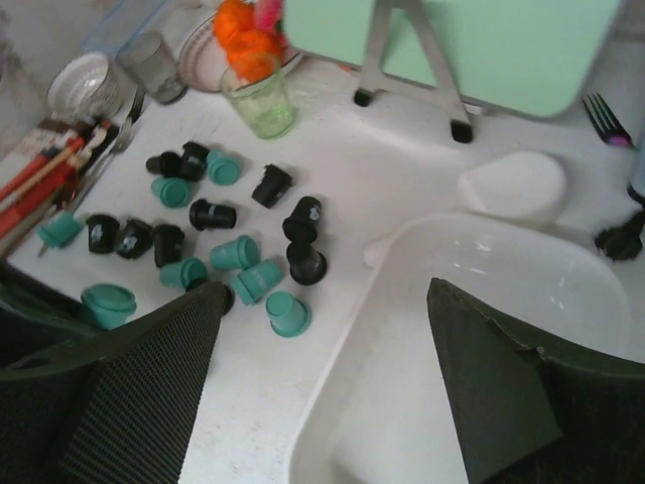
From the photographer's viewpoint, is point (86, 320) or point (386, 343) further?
point (386, 343)

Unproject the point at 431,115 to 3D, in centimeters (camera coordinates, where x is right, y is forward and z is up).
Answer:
(11.9, 44.2, 14.4)

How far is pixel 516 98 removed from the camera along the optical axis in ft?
1.139

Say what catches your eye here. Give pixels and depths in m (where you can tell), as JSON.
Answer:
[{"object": "pale green glass cup", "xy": [260, 96]}, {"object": "white basket", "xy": [532, 282], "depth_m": 0.327}]

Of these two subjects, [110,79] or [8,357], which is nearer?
[8,357]

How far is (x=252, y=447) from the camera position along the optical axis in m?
0.323

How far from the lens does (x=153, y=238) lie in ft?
1.398

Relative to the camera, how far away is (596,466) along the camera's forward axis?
62mm

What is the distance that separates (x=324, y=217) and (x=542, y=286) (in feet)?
0.696

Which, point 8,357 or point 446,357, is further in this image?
point 8,357

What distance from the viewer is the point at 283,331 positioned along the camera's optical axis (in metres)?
0.351

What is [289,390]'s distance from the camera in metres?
0.338

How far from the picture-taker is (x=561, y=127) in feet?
1.275

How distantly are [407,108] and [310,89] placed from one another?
138mm

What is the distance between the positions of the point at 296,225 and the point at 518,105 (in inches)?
8.95

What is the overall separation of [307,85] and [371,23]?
0.165 metres

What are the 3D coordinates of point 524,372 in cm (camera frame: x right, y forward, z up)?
(3.9, 7.7, -2.5)

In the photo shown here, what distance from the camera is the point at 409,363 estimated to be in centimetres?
32.2
